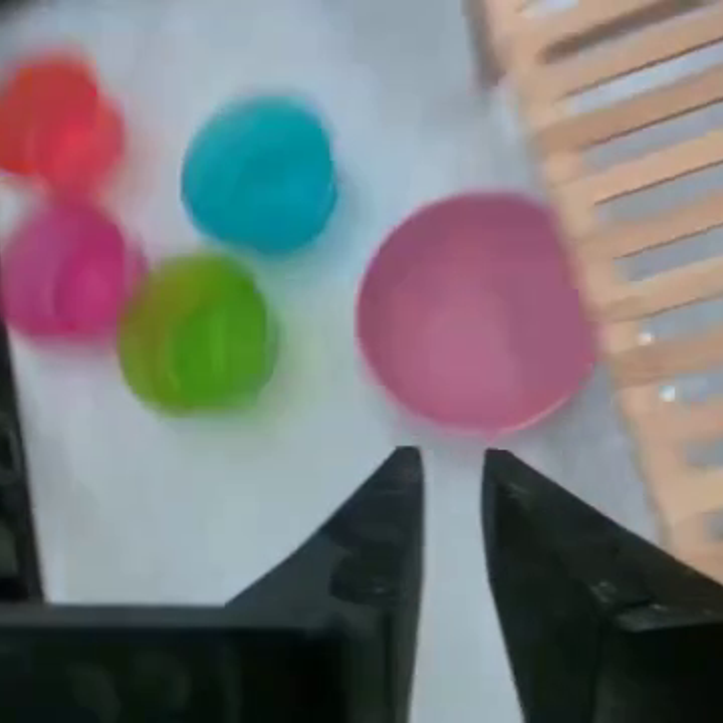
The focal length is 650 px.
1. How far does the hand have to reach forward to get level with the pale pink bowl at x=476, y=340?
347 mm
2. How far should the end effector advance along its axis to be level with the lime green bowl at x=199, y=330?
384 mm
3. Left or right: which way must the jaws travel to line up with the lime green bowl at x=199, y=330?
left
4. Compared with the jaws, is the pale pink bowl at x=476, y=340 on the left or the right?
right
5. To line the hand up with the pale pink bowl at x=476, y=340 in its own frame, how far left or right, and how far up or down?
48 mm right, 92 mm down
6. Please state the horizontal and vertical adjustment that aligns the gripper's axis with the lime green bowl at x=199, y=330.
161 mm left, 96 mm down
